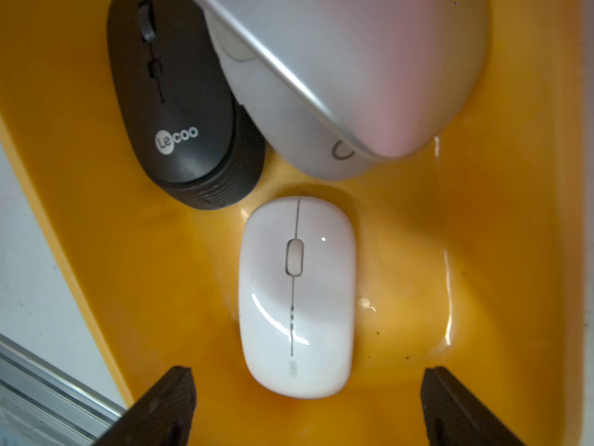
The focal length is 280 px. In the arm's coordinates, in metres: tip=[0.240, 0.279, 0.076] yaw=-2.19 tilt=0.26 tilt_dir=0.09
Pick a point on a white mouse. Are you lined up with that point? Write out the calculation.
White mouse: at (297, 274)
Where the gripper would land: (331, 309)
Gap right in the image ≈ -0.017 m
Gap up in the image ≈ 0.016 m
Image right, in the arm's axes = (cos(yaw), sin(yaw)) = (cos(-2.19), sin(-2.19)) = (-0.580, -0.814)
Image up, in the arm's axes = (-sin(yaw), cos(yaw)) = (0.814, -0.580)
Move = gap right × image right + gap up × image up = -0.017 × (-0.580, -0.814) + 0.016 × (0.814, -0.580) = (0.023, 0.005) m
Target = tip + move = (0.240, 0.279) + (0.023, 0.005) = (0.263, 0.284) m
Distance to move = √(0.023² + 0.005²) = 0.024 m
Lined up (within 0.02 m)? 0.024 ≥ 0.02, so no
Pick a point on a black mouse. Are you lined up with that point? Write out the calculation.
Black mouse: at (197, 142)
Where the gripper would land: (331, 309)
Gap right in the image ≈ -0.060 m
Gap up in the image ≈ 0.074 m
Image right, in the arm's axes = (cos(yaw), sin(yaw)) = (cos(-2.19), sin(-2.19)) = (-0.580, -0.814)
Image up, in the arm's axes = (-sin(yaw), cos(yaw)) = (0.814, -0.580)
Move = gap right × image right + gap up × image up = -0.060 × (-0.580, -0.814) + 0.074 × (0.814, -0.580) = (0.095, 0.006) m
Target = tip + move = (0.240, 0.279) + (0.095, 0.006) = (0.335, 0.285) m
Distance to move = √(0.095² + 0.006²) = 0.095 m
Lined up (within 0.02 m)? 0.095 ≥ 0.02, so no
